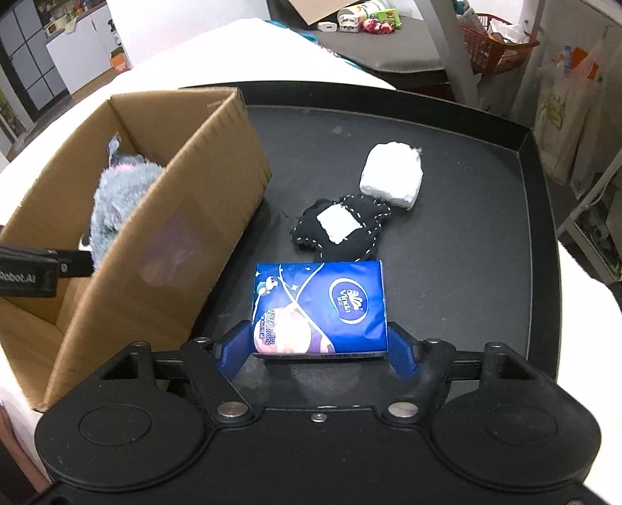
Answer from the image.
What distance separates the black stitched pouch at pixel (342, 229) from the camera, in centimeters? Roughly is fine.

19 centimeters.

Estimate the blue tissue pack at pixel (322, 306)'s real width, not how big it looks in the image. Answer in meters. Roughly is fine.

0.06 meters.

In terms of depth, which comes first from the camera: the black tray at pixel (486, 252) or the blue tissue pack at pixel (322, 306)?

The blue tissue pack.

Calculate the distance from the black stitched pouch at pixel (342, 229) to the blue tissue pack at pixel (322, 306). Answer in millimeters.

69 millimeters.

